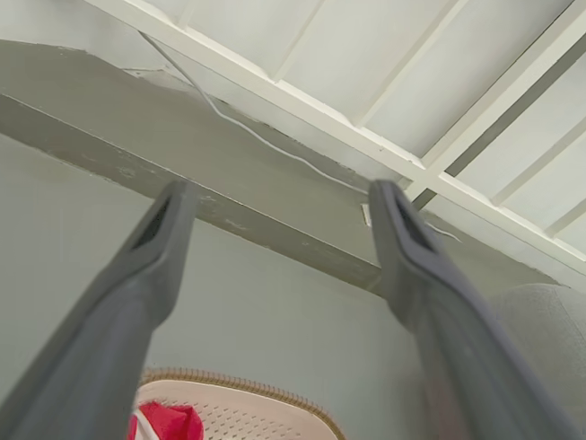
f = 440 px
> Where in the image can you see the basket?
(x=249, y=416)
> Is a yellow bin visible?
no
